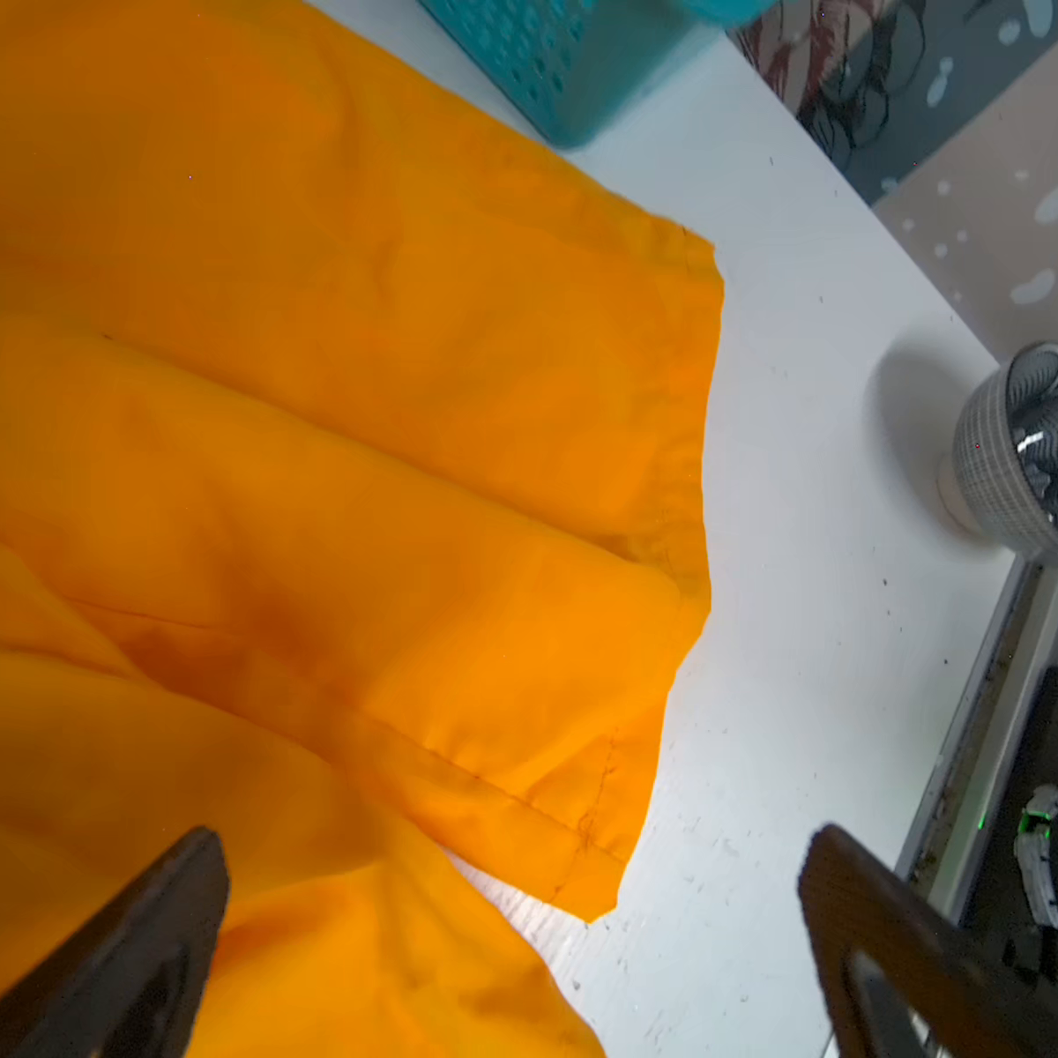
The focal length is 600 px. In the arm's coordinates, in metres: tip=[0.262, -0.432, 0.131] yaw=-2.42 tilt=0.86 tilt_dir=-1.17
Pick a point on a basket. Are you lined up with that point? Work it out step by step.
Basket: at (569, 56)
Going straight down, the gripper lands at: (393, 801)
Error right in the picture ≈ 0.053 m
Error up in the picture ≈ 0.272 m
Picture right, in the arm's axes = (cos(yaw), sin(yaw)) = (cos(-2.42), sin(-2.42)) = (-0.751, -0.661)
Picture up, in the arm's axes = (-sin(yaw), cos(yaw)) = (0.661, -0.751)
Move = error right × picture right + error up × picture up = 0.053 × (-0.751, -0.661) + 0.272 × (0.661, -0.751) = (0.140, -0.239) m
Target = tip + move = (0.262, -0.432) + (0.140, -0.239) = (0.402, -0.671) m
Distance to move = √(0.140² + (-0.239)²) = 0.277 m
Lined up (within 0.02 m)? 0.277 ≥ 0.02, so no
